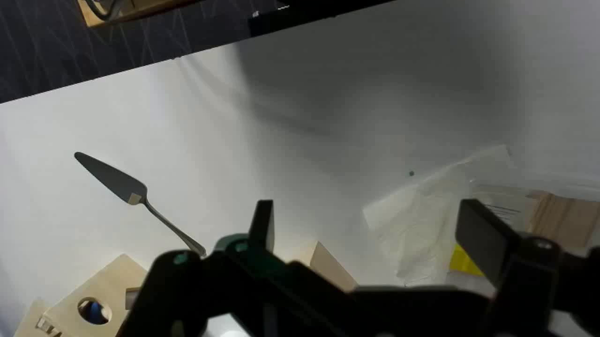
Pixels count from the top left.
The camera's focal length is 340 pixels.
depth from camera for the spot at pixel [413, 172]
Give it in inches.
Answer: Its depth is about 16.3 in.
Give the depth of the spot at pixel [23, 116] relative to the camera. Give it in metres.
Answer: About 0.520 m from the camera.
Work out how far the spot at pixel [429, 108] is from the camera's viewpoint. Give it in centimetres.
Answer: It's about 38.5 cm away.
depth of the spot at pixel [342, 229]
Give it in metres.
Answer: About 0.460 m.
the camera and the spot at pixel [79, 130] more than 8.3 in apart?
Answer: yes
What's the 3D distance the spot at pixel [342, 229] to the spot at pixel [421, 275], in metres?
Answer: I'd say 0.120 m.
